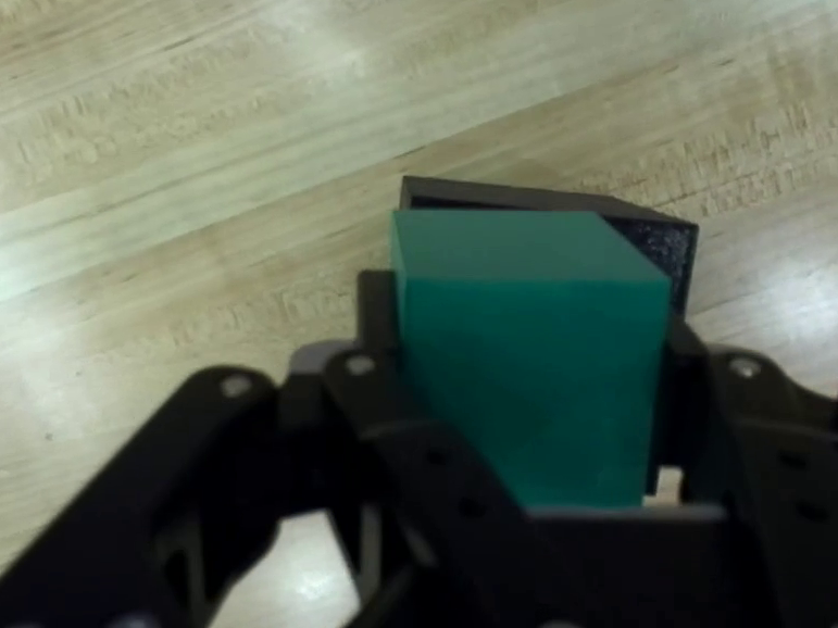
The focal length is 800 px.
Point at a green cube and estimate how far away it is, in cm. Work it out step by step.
Position in the image: (535, 389)
Edge pixels: (405, 357), (661, 360)
Size in the image = sqrt((661 - 405)^2 + (360 - 357)^2) = 256 px
True size ≈ 4.4 cm
Depth = focal length * true size / size in the image = 800 * 4.4 / 256 = 13.8 cm
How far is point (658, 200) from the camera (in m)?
0.248
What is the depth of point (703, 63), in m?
0.241
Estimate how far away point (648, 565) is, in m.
0.087
